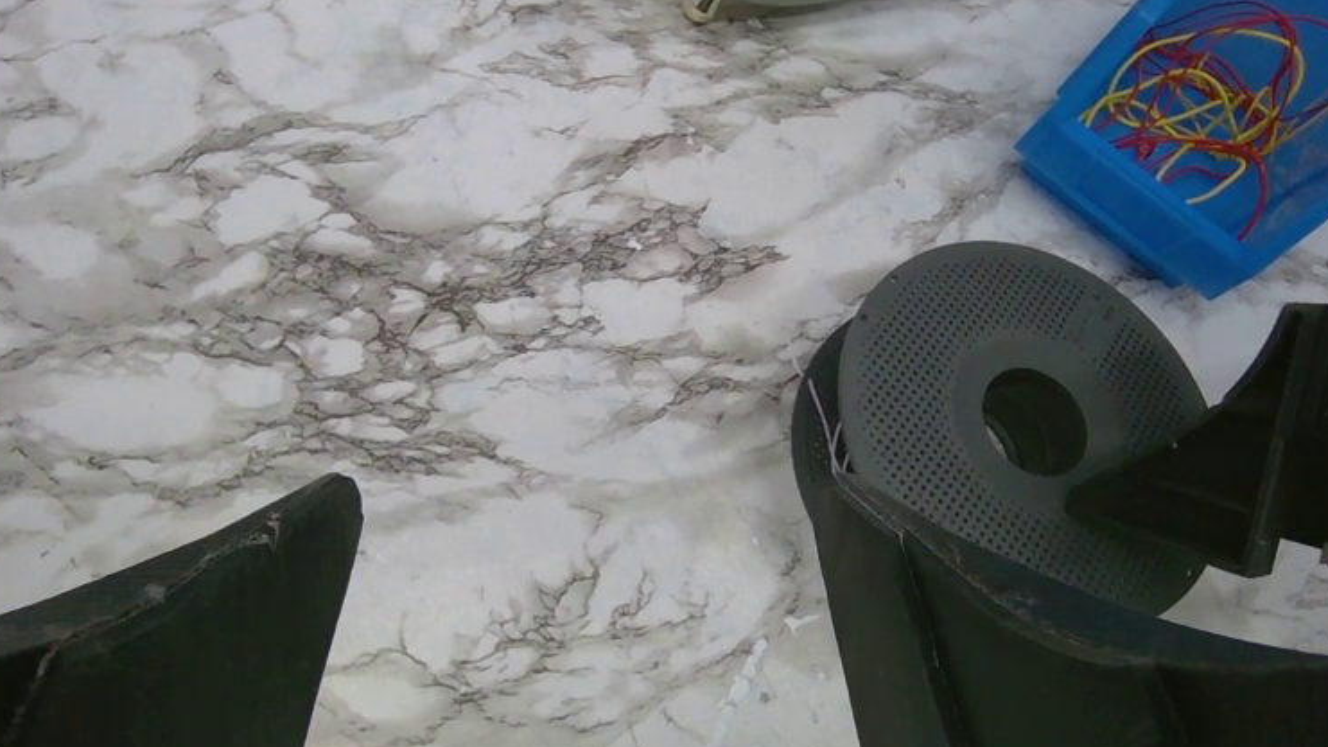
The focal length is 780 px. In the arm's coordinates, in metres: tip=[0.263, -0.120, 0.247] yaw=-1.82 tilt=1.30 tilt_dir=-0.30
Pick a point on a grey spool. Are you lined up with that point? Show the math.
Grey spool: at (1014, 379)
Going straight down, the gripper lands at: (527, 639)
Gap right in the picture ≈ 0.236 m
Gap up in the picture ≈ 0.121 m
Picture right, in the arm's axes = (cos(yaw), sin(yaw)) = (cos(-1.82), sin(-1.82)) = (-0.247, -0.969)
Picture up, in the arm's axes = (-sin(yaw), cos(yaw)) = (0.969, -0.247)
Move = gap right · picture right + gap up · picture up = 0.236 · (-0.247, -0.969) + 0.121 · (0.969, -0.247) = (0.059, -0.259) m
Target = tip + move = (0.263, -0.120) + (0.059, -0.259) = (0.322, -0.379) m
Length of the move = √(0.059² + (-0.259)²) = 0.266 m
Lined up (within 0.02 m)? 0.266 ≥ 0.02, so no
